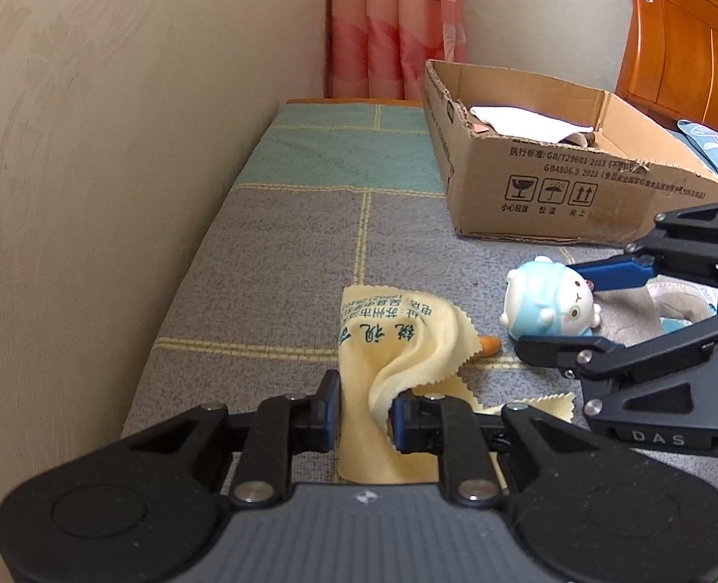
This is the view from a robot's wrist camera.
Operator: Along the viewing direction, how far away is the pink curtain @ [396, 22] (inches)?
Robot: Roughly 26.0 inches.
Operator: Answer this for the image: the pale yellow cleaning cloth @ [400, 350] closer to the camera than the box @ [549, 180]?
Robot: Yes.
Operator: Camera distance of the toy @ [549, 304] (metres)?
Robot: Roughly 0.159 metres.
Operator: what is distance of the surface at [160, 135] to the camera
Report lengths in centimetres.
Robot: Roughly 20.3 centimetres.
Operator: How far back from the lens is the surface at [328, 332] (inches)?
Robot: Roughly 7.9 inches.
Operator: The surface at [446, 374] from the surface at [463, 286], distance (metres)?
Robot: Roughly 0.096 metres.
